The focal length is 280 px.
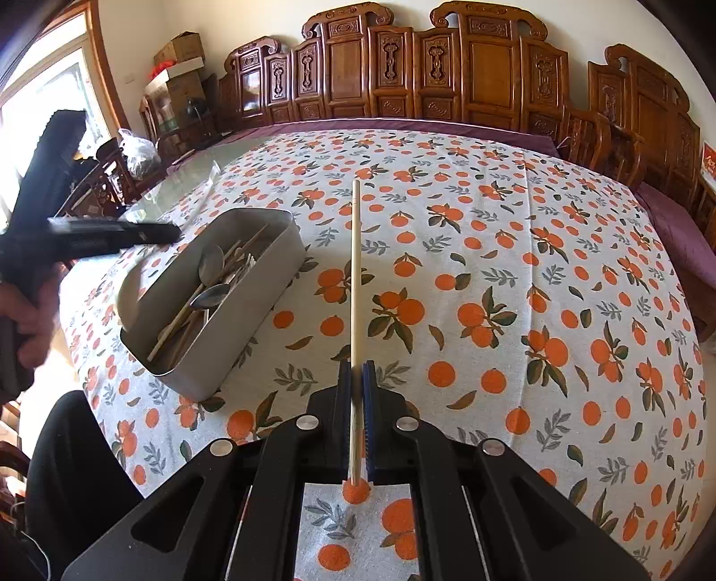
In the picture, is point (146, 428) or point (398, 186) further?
point (398, 186)

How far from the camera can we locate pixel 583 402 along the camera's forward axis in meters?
0.154

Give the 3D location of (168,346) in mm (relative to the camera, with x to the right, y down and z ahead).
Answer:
(-205, 49, 249)

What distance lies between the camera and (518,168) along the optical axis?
15.79 inches

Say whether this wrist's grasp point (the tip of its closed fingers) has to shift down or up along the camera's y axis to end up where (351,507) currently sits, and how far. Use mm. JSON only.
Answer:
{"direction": "down", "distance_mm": 98}

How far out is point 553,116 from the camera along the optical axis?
2.383ft

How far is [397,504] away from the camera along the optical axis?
141mm

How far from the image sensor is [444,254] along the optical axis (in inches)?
10.91

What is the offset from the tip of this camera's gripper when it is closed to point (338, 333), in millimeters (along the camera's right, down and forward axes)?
(-16, -10, 106)

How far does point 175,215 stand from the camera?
47.5 cm

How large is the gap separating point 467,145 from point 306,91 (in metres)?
1.208

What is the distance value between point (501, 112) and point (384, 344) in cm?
120.4

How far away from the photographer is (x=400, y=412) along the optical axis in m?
0.082

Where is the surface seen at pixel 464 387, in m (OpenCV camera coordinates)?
(0.080, 0.064, 0.187)

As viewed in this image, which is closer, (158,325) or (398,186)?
(158,325)

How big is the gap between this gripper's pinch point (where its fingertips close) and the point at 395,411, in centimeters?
4.9

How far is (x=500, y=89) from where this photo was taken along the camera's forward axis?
2.557 feet

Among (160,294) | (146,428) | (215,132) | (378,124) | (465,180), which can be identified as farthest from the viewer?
(215,132)

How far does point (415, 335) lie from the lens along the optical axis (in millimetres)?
222

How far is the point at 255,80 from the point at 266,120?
0.322 m

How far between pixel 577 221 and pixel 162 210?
83.8 cm

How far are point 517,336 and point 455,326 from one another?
57 millimetres

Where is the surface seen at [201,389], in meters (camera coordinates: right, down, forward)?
(-0.129, 0.073, 0.195)

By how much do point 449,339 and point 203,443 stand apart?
0.728 feet

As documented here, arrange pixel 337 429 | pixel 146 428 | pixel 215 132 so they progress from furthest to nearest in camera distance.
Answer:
pixel 215 132 → pixel 146 428 → pixel 337 429

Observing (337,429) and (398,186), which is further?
(398,186)

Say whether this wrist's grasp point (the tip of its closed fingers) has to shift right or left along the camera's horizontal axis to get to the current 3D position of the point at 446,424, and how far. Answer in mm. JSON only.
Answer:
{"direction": "right", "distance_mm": 61}
